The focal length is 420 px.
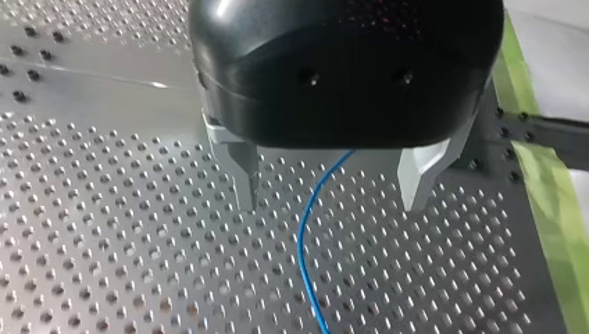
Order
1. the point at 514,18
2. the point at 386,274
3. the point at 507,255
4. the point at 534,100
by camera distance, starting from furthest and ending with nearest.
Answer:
the point at 514,18 → the point at 534,100 → the point at 507,255 → the point at 386,274

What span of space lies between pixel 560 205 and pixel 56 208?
0.47 m

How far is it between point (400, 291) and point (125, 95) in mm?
325

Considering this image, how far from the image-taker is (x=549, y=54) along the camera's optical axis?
1.865 feet

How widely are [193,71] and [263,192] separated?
170mm

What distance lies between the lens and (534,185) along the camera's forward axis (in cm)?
43.3

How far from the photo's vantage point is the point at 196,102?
1.436ft

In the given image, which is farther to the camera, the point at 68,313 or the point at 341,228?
the point at 341,228

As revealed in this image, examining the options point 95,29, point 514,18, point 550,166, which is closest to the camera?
point 550,166

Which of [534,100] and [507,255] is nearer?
[507,255]

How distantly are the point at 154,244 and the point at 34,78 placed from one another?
22.7 cm

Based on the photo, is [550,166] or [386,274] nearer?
[386,274]

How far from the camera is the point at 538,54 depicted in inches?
22.21

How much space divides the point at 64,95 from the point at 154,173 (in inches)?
5.19

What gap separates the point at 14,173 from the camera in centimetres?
36.5

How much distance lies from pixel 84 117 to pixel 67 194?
8.6 centimetres

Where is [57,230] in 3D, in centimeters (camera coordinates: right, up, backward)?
(-19.5, -4.0, -34.2)

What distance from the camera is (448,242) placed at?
0.39 metres

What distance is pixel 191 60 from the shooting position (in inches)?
18.47

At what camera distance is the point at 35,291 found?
1.027 ft

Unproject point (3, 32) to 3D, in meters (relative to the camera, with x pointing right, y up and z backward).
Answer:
(-0.319, 0.159, -0.454)

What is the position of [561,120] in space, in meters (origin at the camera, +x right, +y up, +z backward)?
(0.310, 0.071, -0.501)

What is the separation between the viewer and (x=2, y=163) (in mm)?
368
